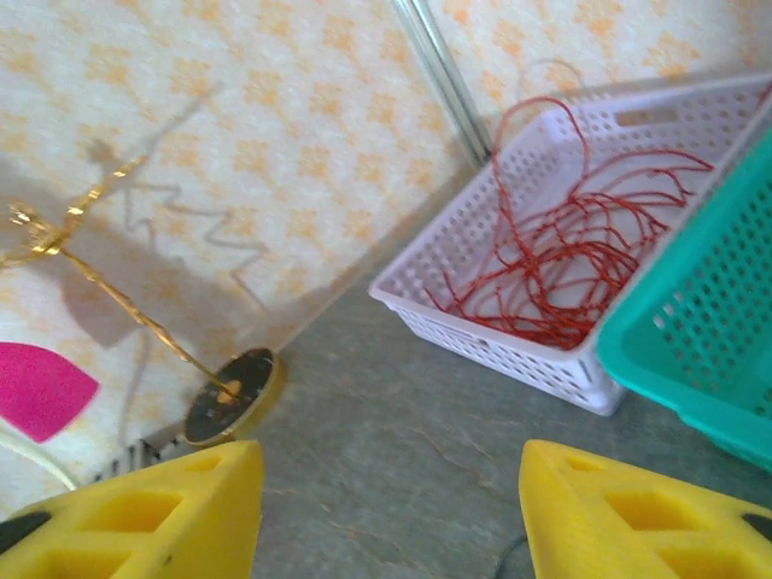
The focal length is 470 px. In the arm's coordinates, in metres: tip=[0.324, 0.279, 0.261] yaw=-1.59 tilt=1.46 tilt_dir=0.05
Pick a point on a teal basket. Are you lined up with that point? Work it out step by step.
Teal basket: pixel (688, 340)
Going straight down, the gripper lands: below the picture
Offset right in the picture ≈ 0.105 m
Offset up in the picture ≈ 0.163 m
Picture right, in the arm's axes = (cos(yaw), sin(yaw)) = (cos(-1.59), sin(-1.59)) = (-0.019, -1.000)
Picture up, in the arm's axes = (-sin(yaw), cos(yaw)) = (1.000, -0.019)
Move = offset right · picture right + offset up · picture up = 0.105 · (-0.019, -1.000) + 0.163 · (1.000, -0.019) = (0.161, -0.108) m
Goal = tip + move = (0.324, 0.279) + (0.161, -0.108) = (0.485, 0.171) m
Length of the move = √(0.161² + (-0.108)²) = 0.194 m
Lined up (within 0.02 m)? 0.194 ≥ 0.02, so no
